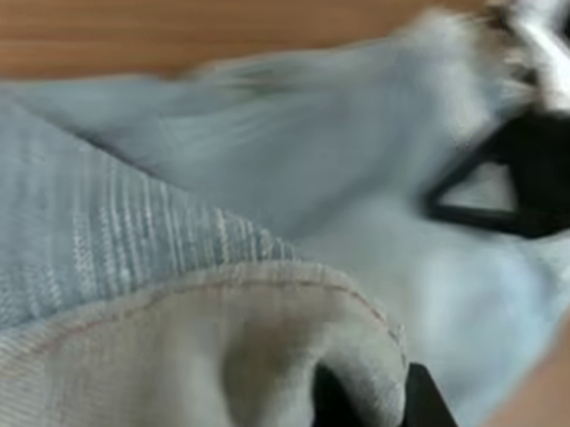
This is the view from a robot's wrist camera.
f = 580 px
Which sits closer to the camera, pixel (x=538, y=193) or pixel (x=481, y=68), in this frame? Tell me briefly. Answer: Of the two, pixel (x=538, y=193) and pixel (x=481, y=68), the one nearest the camera is pixel (x=538, y=193).
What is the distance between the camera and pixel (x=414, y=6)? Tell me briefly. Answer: The z-distance from the camera to pixel (x=414, y=6) is 40.5cm.
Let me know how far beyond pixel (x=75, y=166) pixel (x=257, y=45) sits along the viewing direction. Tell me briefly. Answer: Seen from the camera, pixel (x=257, y=45) lies further off than pixel (x=75, y=166) by about 6.6cm.
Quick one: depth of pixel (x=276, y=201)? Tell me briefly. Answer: The camera is separated from pixel (x=276, y=201) by 30.9cm.
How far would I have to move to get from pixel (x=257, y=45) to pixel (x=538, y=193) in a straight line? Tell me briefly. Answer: The direct distance between pixel (x=257, y=45) and pixel (x=538, y=193) works out to 18.0cm.
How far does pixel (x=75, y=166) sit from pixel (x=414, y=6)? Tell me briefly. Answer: The straight-line distance between pixel (x=414, y=6) and pixel (x=75, y=166) is 26.1cm.
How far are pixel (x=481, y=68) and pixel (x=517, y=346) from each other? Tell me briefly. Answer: The straight-line distance between pixel (x=481, y=68) and pixel (x=517, y=346) is 18.4cm.
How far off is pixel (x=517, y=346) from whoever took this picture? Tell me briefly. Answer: Measured from the camera, pixel (x=517, y=346) is 35.3cm away.
